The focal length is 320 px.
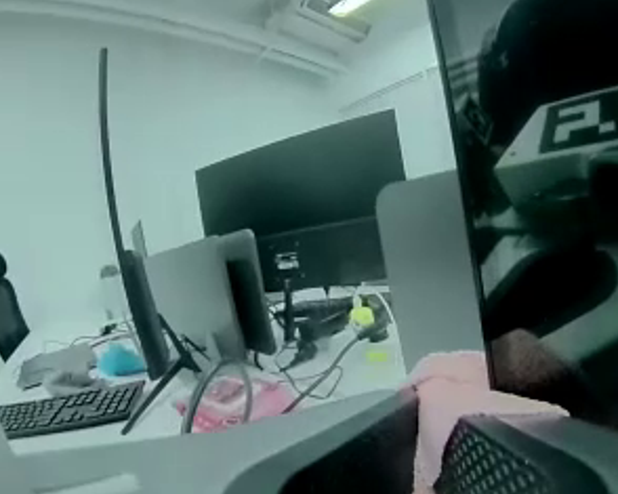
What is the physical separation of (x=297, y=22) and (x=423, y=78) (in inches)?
53.46

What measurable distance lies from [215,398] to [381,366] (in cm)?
24.2

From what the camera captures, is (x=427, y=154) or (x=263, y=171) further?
(x=427, y=154)

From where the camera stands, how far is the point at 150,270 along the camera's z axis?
112.5 cm

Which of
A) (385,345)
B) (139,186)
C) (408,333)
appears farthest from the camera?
(139,186)

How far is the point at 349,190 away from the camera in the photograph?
70.7cm

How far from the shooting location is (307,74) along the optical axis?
3.533 metres

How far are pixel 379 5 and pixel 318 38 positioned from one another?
2.451 feet

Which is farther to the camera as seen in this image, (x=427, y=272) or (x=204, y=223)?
(x=204, y=223)

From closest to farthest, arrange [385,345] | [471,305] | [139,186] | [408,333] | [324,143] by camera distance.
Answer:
[471,305]
[408,333]
[385,345]
[324,143]
[139,186]

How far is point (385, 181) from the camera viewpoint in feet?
2.172

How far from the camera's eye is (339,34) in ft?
9.897

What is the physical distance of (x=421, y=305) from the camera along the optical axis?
0.833 ft

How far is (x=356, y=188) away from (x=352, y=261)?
0.550 ft

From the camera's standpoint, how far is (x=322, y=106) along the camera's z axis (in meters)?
3.644

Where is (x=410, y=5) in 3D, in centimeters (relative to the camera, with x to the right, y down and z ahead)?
(82.4, -240.5, 255.7)

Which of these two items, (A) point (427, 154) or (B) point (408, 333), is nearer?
(B) point (408, 333)

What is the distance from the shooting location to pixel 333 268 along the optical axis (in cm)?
74.6

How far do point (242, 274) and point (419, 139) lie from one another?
2.598 meters

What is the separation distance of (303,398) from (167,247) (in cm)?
249.6

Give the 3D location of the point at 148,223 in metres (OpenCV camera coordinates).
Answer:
(-1.269, -0.169, 2.570)

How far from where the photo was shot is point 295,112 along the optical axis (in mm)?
3424

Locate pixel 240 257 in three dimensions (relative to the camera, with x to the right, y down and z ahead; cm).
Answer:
(-13.0, 2.0, 63.2)
